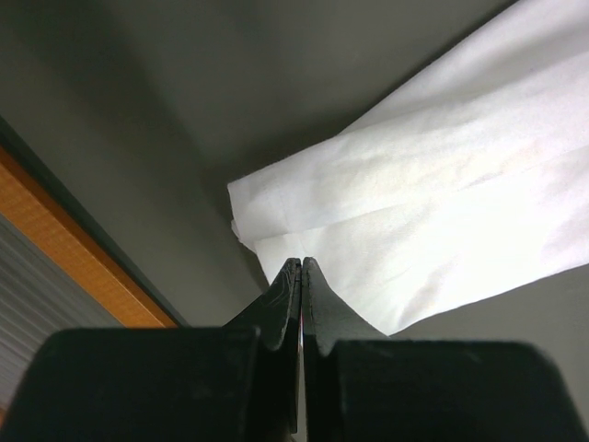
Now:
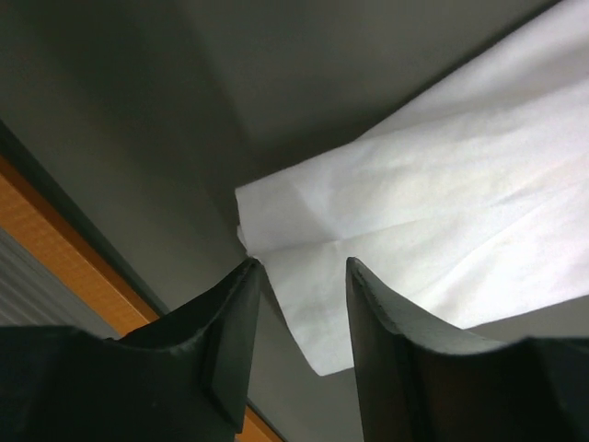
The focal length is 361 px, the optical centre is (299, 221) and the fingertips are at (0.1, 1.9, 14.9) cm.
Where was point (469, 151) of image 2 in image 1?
[434, 141]
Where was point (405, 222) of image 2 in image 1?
[381, 208]
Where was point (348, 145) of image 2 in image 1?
[328, 140]
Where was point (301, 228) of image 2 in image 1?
[287, 217]
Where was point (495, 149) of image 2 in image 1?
[456, 139]
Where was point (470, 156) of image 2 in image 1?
[435, 145]
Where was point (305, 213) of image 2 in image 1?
[289, 203]
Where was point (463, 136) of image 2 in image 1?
[427, 128]
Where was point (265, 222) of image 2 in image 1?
[253, 212]
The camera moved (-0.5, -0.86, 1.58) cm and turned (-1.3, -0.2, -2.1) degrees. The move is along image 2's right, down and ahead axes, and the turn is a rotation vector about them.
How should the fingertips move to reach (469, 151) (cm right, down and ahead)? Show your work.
In image 1: (434, 141)
Lens distortion: small
Without the rotation = (434, 141) rotated by (1.3, 0.2, 2.1) degrees = (439, 137)
Disparity in x = 439 - 469 = -30 px
Pixels from centre = 439 - 299 = 140 px
Depth = (focal length × move right - pixels from centre × move ahead) / disparity = (361 × (-0.5) - 140 × 1.58) / (-30) = (-180.5 - 221.2) / (-30) = -401.7 / (-30) = 13.4 cm
Right of the camera = (x - centre x) × depth / focal length = (469 - 299) × 13.4 / 361 = 6.3 cm
Down from the camera = (y - centre y) × depth / focal length = (151 - 221) × 13.4 / 361 = -2.6 cm
Offset = (right, down, depth) - fingertips = (6.3, -2.6, 13.4) - (0.1, 1.9, 14.9) = (6.2, -4.5, -1.5) cm
Would the fingertips close on that exact spot? no
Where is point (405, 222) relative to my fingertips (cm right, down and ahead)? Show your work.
In image 1: (381, 208)
Lens distortion: small
Without the rotation = (381, 208) rotated by (1.3, 0.2, 2.1) degrees = (383, 203)
Disparity in x = 383 - 405 = -22 px
Pixels from centre = 383 - 299 = 84 px
Depth = (focal length × move right - pixels from centre × move ahead) / disparity = (361 × (-0.5) - 84 × 1.58) / (-22) = (-180.5 - 132.72) / (-22) = -313.22 / (-22) = 14.2 cm
Right of the camera = (x - centre x) × depth / focal length = (405 - 299) × 14.2 / 361 = 4.2 cm
Down from the camera = (y - centre y) × depth / focal length = (222 - 221) × 14.2 / 361 = 0.0 cm
Offset = (right, down, depth) - fingertips = (4.2, 0.0, 14.2) - (0.1, 1.9, 14.9) = (4.1, -1.9, -0.7) cm
Would the fingertips close on that exact spot? maybe
